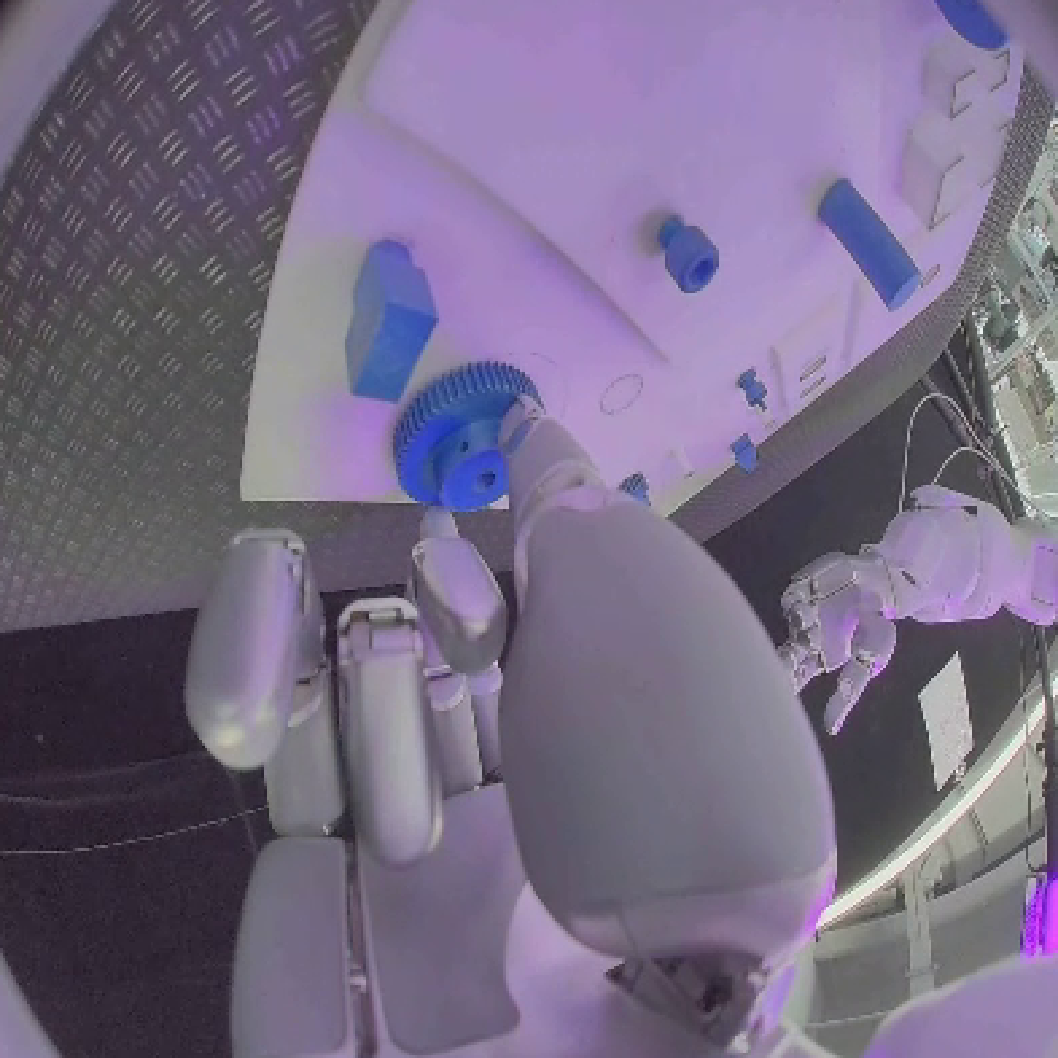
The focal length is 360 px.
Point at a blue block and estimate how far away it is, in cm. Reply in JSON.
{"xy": [394, 321], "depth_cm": 6.0}
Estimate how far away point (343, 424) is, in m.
0.108
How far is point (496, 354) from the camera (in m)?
0.114
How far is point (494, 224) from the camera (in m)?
0.074
